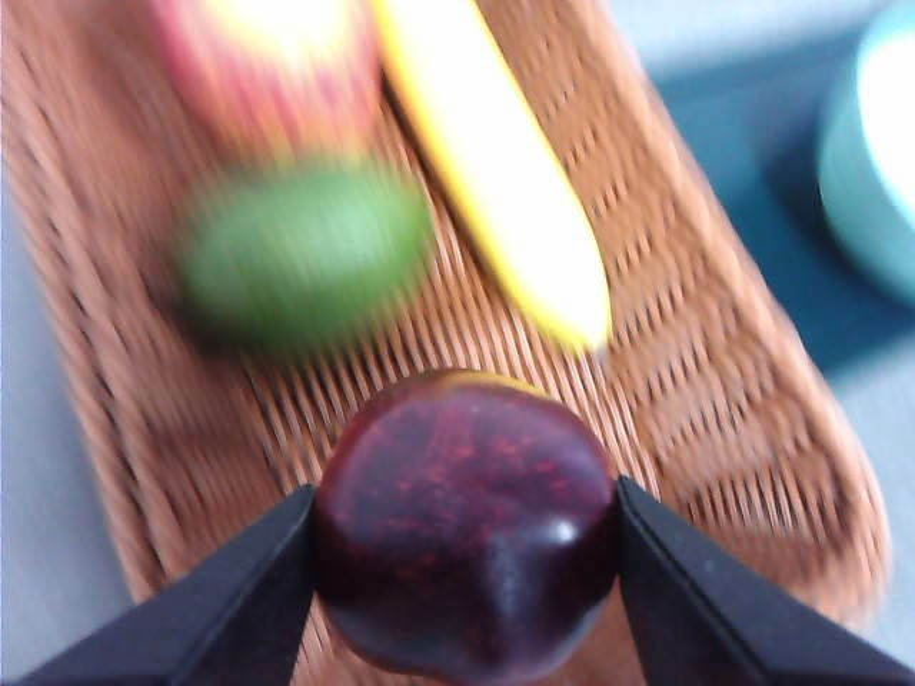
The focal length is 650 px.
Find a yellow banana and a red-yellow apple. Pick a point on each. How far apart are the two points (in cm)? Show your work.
Yellow banana: pixel (493, 163), depth ≈ 22.5 cm
Red-yellow apple: pixel (273, 65), depth ≈ 19.4 cm
Offset in the image plane ≈ 7.0 cm
Depth offset = 22.5 - 19.4 = 3.1 cm
Straight-line distance = √(offset in the image plane² + depth offset²) = √(7.0² + 3.1²) = 7.7 cm
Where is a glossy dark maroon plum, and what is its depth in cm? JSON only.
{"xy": [468, 522], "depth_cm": 9.9}
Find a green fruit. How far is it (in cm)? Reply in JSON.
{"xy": [303, 256], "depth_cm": 18.8}
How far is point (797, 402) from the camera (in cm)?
20.2
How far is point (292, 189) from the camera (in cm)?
19.5
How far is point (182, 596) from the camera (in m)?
0.083
